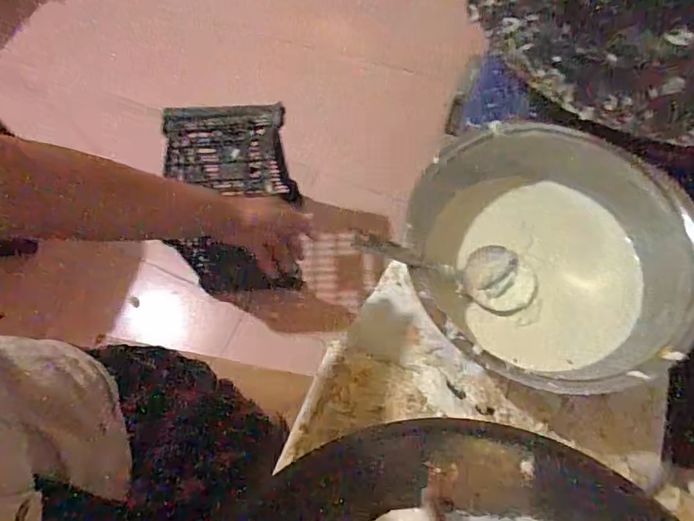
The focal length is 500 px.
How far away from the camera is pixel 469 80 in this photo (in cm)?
72.1

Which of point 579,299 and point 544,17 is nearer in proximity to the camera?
point 544,17

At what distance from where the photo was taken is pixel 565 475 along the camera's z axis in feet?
1.501

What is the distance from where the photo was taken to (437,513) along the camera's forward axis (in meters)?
0.434

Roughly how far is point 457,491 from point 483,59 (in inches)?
21.40

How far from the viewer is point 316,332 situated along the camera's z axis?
4.219 ft

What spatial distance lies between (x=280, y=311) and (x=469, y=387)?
659 millimetres

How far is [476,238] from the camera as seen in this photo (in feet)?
2.595

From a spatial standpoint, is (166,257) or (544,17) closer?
(544,17)

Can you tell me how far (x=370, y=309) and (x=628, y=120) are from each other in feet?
1.489

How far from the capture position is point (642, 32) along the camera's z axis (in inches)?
23.78

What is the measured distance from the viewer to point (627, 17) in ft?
1.923

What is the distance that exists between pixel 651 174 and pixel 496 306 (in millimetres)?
295

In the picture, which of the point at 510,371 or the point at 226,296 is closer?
the point at 510,371

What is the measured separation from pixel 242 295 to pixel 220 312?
0.241ft

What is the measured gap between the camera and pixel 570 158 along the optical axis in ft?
2.520

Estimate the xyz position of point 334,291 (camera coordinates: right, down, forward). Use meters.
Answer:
(-0.034, 0.080, 1.299)

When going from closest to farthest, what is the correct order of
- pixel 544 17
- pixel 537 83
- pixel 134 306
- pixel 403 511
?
1. pixel 403 511
2. pixel 544 17
3. pixel 537 83
4. pixel 134 306

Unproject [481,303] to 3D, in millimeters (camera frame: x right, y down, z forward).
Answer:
(205, 66, 771)

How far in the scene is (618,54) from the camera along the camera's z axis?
632 millimetres

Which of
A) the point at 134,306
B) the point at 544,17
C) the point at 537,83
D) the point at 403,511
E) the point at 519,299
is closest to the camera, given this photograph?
the point at 403,511

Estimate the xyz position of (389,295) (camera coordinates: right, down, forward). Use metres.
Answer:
(0.066, 0.055, 0.790)

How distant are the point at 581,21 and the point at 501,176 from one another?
10.32 inches
